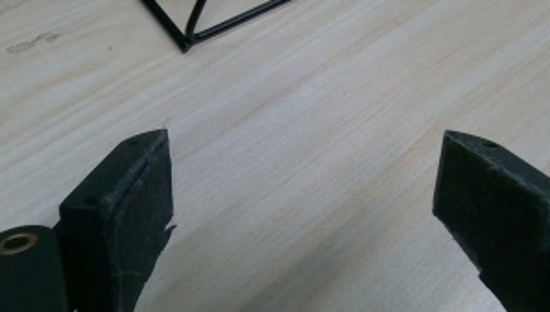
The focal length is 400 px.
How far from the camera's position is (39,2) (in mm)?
159

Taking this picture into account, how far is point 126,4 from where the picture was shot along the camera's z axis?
16.5 cm

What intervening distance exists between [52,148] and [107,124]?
1.9 cm

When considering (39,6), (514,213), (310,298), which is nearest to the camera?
(514,213)

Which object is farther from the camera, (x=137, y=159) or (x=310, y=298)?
(x=310, y=298)

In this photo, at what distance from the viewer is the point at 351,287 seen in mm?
128

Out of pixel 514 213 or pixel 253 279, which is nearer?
pixel 514 213

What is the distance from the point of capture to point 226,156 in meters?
0.141

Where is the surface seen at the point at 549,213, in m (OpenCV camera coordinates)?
(0.045, 0.009, 0.067)

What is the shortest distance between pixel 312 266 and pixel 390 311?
27 mm

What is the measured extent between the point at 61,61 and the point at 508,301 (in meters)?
0.157

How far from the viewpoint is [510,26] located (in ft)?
0.633

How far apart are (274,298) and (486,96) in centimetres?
12.2

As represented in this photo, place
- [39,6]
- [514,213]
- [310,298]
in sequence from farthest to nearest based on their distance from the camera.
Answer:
1. [39,6]
2. [310,298]
3. [514,213]

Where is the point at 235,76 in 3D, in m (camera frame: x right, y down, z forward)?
(-0.016, -0.031, 0.157)

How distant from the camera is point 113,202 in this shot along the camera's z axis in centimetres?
6.7

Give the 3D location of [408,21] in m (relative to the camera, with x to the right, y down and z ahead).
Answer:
(0.063, -0.063, 0.184)

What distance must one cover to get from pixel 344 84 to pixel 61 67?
0.110 metres

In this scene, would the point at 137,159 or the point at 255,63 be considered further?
the point at 255,63

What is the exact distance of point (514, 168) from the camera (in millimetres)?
78

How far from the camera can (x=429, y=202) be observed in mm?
145

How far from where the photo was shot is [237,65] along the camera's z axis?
159 millimetres

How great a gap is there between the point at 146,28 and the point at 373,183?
0.109 meters
